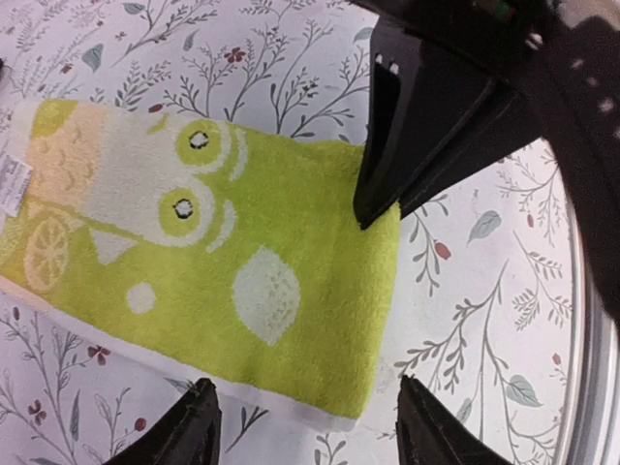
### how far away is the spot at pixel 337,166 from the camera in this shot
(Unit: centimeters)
The camera is 15.4 cm from the spot at pixel 337,166.

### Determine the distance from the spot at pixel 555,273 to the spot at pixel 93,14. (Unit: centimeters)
My estimate is 40.8 cm.

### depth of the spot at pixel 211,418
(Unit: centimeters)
About 8.7 cm.

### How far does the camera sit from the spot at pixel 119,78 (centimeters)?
Somewhere near 18.4 cm.

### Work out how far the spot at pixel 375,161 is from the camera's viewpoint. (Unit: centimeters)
Roughly 13.1 cm from the viewpoint.

